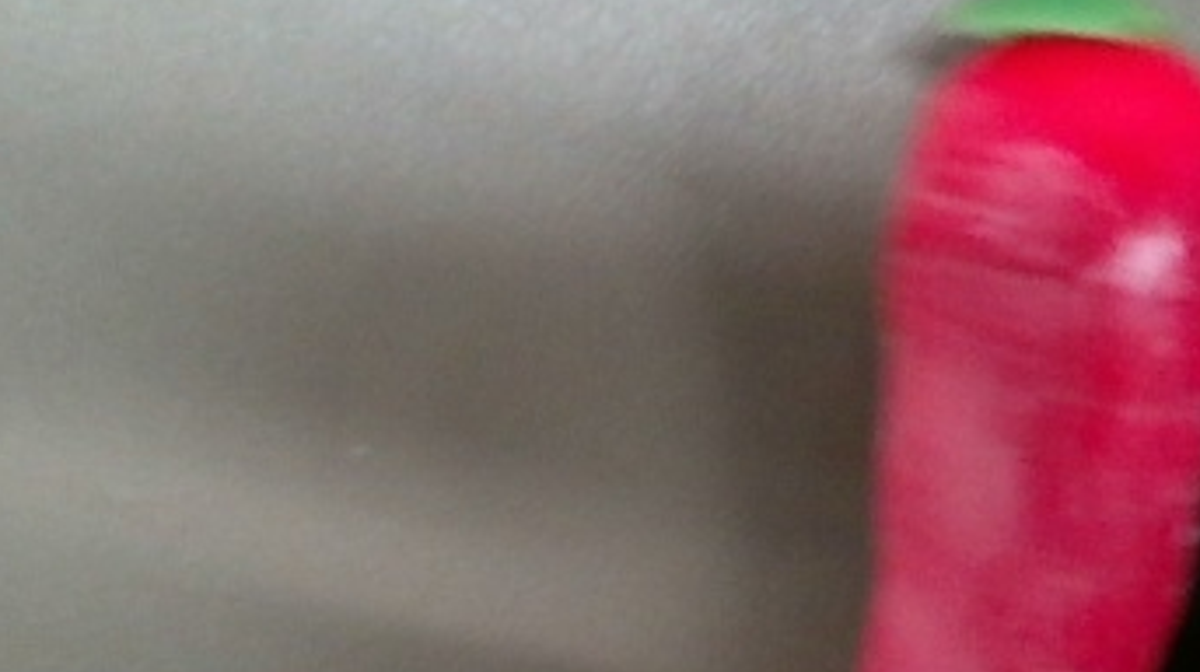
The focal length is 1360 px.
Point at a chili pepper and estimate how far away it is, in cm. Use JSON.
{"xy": [1016, 638], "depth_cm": 12.5}
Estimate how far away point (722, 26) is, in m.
0.13
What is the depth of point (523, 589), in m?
0.14
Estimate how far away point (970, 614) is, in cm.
12.6
